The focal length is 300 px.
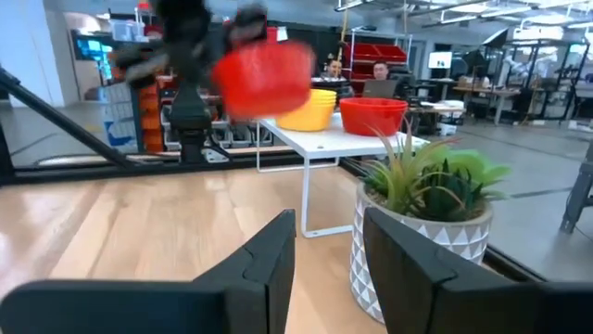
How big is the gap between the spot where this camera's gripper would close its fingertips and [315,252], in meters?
0.324

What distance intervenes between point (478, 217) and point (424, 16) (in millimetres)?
5280

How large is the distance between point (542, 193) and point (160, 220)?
352.9 centimetres

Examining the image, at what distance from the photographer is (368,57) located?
13.788 feet

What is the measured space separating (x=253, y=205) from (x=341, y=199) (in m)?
0.173

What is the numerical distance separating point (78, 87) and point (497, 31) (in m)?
6.263

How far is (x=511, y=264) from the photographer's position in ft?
1.249

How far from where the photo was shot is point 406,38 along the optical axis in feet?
15.203

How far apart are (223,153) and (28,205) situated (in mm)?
380

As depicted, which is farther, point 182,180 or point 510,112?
point 510,112

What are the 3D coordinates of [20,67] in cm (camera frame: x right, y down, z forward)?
(-355.0, -130.2, 380.1)

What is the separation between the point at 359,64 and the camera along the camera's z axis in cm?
412.6

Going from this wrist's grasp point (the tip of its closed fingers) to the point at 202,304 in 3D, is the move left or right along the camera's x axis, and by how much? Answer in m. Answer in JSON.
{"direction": "left", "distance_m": 0.022}

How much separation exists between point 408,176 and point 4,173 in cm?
74.1

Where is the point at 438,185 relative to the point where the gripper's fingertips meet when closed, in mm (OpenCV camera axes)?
(110, -5, 146)

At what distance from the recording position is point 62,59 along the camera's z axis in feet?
12.822

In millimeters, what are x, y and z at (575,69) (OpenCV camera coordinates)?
(4209, -1512, 4496)

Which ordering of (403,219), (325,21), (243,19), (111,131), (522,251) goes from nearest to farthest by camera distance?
(403,219) < (243,19) < (522,251) < (111,131) < (325,21)

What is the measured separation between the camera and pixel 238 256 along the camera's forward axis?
2.70 inches

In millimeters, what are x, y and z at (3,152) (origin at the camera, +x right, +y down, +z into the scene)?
(-572, -32, 576)

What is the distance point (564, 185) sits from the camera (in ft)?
9.763

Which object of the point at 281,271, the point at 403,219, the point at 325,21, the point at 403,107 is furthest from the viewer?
the point at 325,21

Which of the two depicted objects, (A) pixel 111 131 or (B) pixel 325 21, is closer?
(A) pixel 111 131

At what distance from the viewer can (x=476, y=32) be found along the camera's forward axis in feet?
15.381

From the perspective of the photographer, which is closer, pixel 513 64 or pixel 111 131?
pixel 111 131

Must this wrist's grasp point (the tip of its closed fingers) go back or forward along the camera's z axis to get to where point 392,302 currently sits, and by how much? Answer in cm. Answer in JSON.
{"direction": "back", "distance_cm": 3.0}

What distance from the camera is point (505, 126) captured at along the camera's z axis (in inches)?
217.89
